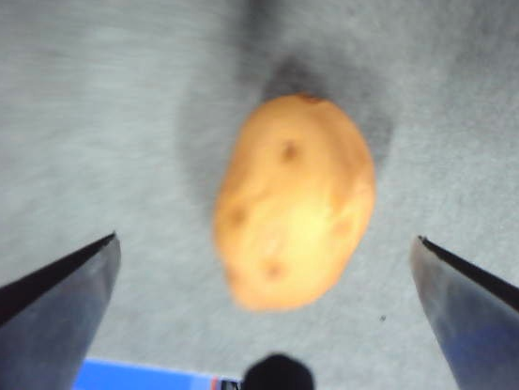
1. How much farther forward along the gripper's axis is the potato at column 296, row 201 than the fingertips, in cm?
~2.9 centimetres
